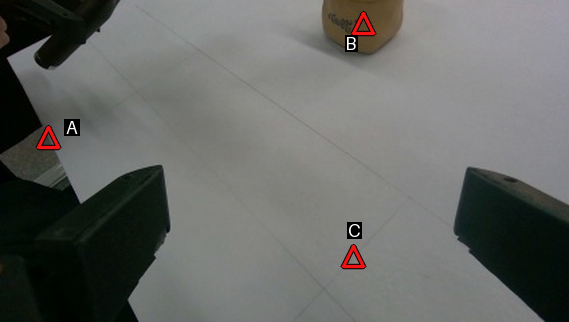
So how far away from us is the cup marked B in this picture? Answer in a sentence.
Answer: Seen from the camera, the cup marked B lies at a depth of 11.0 inches.
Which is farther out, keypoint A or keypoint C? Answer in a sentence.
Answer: Of keypoint A and keypoint C, the more distant from the viewpoint is keypoint A.
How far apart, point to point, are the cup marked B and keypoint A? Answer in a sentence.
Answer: The cup marked B and keypoint A are 14.4 inches apart.
